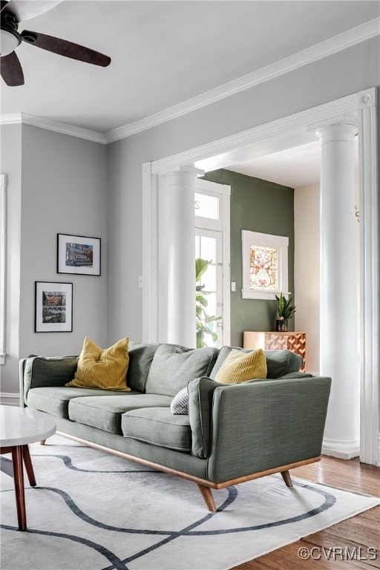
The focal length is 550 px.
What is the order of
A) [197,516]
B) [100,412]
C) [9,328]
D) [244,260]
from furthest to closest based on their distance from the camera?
[244,260] → [9,328] → [100,412] → [197,516]

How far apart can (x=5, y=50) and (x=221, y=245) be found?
4.56 metres

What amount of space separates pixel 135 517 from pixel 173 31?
10.4 ft

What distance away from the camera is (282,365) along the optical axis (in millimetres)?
3293

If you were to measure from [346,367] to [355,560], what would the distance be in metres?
1.89

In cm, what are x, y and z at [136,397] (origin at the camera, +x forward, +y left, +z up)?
(383, 37, -78)

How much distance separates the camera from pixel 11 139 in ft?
18.5

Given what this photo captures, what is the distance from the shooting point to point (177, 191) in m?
5.43

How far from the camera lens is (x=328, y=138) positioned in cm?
414

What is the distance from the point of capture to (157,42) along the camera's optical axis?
13.4 ft

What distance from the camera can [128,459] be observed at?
129 inches

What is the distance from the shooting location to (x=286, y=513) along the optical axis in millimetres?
2756

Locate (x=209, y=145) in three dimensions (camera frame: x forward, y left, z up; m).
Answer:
(5.01, -0.18, 1.27)

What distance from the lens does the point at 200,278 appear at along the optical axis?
22.0ft

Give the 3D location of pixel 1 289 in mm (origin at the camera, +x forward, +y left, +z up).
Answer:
(5574, 1906, -41)

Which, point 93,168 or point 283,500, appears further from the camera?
point 93,168

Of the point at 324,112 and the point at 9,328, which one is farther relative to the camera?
the point at 9,328

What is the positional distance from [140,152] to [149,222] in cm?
77

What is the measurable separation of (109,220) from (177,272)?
1283mm

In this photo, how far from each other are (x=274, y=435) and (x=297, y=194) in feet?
19.6

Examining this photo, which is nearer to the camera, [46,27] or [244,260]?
[46,27]

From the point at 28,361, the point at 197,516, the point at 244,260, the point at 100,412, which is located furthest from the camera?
the point at 244,260

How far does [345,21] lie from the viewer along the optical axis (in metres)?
3.76
